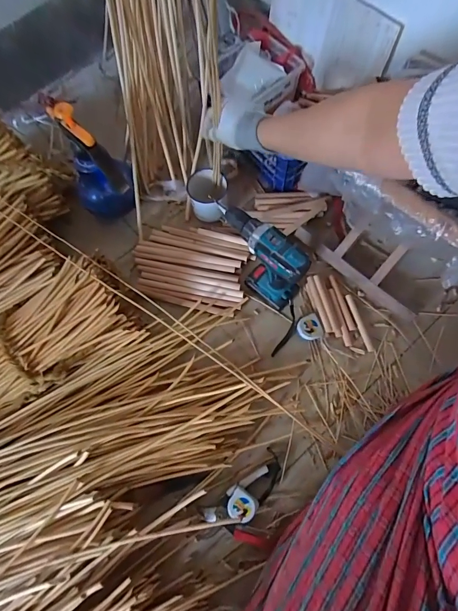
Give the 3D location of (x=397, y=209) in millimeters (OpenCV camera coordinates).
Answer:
(263, -150, 547)

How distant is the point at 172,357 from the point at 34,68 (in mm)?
869

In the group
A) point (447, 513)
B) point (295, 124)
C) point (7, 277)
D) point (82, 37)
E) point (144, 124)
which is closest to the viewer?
point (447, 513)

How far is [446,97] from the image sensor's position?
25.4cm

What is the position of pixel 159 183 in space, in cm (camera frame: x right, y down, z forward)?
(-17.6, -30.8, 88.6)

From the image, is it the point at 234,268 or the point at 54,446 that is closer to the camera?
the point at 54,446

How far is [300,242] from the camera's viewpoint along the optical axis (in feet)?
2.73

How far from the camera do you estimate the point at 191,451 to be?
645mm

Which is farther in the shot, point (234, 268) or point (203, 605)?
point (234, 268)

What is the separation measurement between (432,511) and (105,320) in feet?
1.86

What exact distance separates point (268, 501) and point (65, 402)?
44.2 centimetres

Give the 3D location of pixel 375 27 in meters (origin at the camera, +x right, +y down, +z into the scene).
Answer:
(0.286, -0.544, 0.686)

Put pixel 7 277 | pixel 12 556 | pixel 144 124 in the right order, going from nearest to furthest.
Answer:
pixel 12 556 → pixel 7 277 → pixel 144 124

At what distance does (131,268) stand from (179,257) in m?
0.12

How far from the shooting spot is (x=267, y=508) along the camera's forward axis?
66.0 centimetres

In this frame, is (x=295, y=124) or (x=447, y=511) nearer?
(x=447, y=511)

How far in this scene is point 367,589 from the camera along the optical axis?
0.28 m

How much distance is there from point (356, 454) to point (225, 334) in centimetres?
42.5

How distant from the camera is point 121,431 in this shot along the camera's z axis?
2.130ft

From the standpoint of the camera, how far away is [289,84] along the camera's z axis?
0.82 meters

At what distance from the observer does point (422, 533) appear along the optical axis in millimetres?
293

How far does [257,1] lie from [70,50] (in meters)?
0.51

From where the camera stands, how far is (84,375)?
2.348ft
